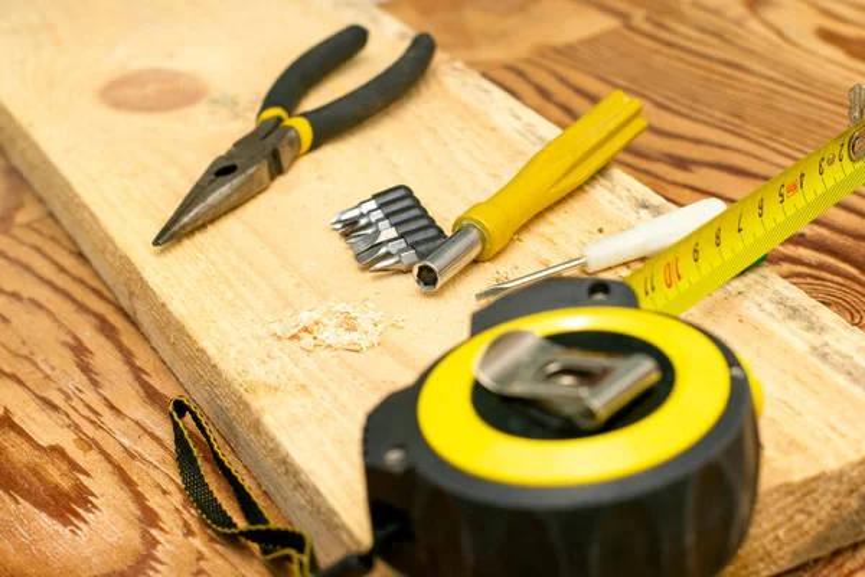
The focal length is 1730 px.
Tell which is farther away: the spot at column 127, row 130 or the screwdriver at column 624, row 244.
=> spot at column 127, row 130
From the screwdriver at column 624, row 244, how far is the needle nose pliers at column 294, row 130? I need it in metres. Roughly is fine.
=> 0.17
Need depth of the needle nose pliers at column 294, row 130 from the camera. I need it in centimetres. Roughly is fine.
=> 73
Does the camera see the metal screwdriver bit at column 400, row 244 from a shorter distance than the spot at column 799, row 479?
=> no
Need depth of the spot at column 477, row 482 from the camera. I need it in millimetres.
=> 478
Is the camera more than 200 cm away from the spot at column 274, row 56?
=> no
